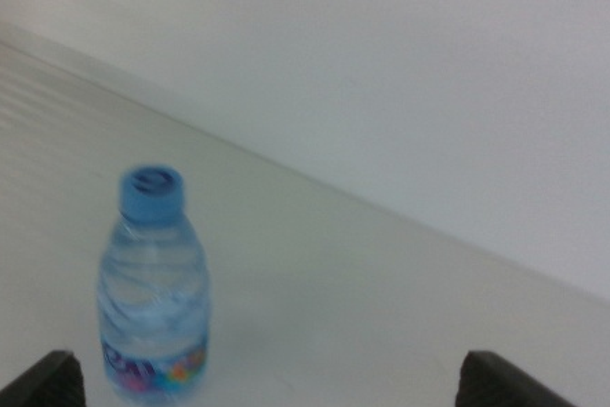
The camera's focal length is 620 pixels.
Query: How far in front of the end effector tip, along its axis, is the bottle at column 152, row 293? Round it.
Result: 8 in ahead.
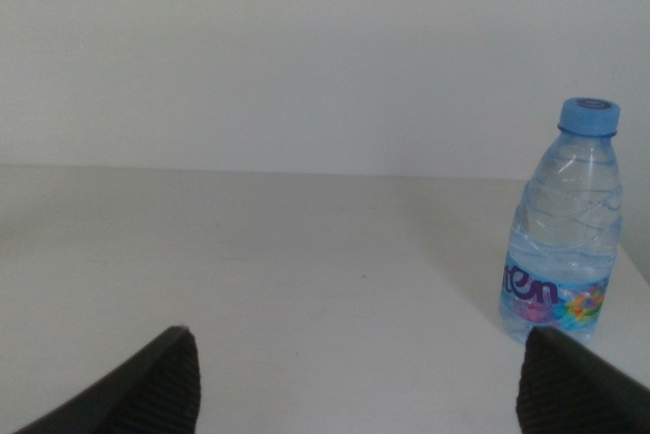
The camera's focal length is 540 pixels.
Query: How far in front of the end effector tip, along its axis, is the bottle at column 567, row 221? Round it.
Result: 8 in ahead.
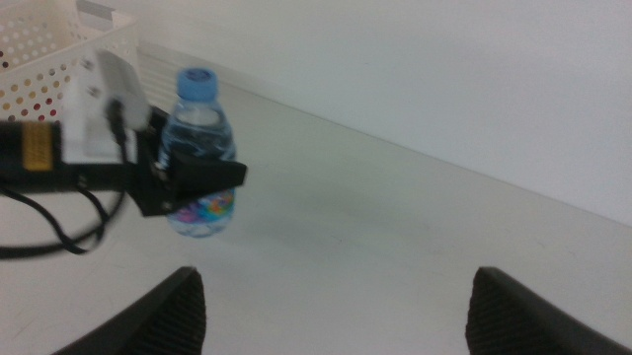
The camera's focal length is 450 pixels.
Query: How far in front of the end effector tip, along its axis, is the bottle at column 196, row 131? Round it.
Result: 10 in ahead.
